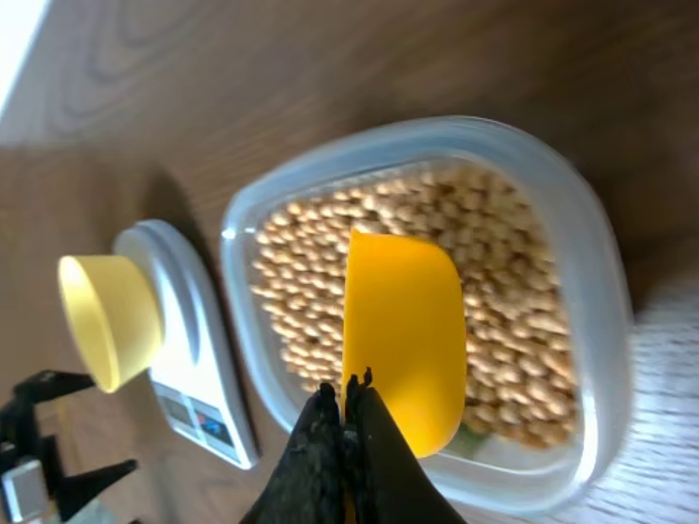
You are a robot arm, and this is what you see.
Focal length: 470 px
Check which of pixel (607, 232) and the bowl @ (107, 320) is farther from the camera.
The bowl @ (107, 320) is deeper.
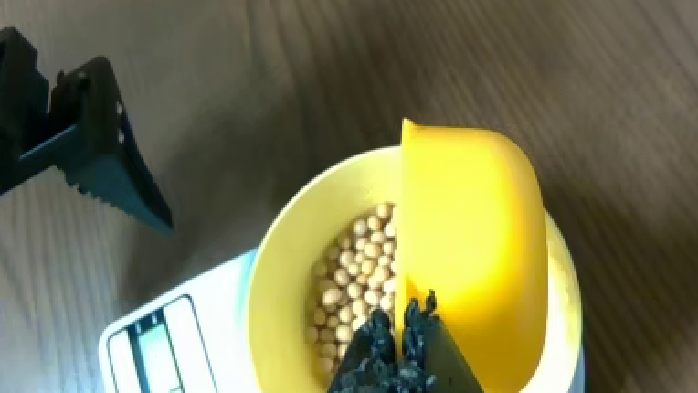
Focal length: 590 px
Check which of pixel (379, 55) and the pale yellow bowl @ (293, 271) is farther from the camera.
Pixel (379, 55) is deeper.
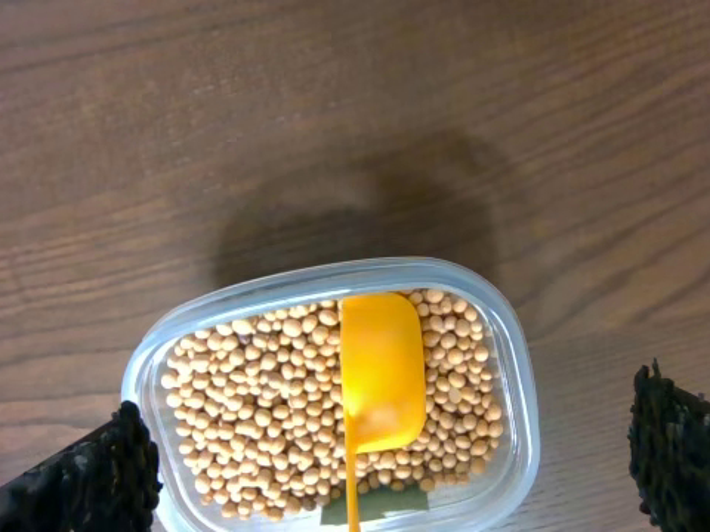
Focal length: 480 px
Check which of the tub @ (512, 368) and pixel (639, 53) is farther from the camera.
Pixel (639, 53) is deeper.
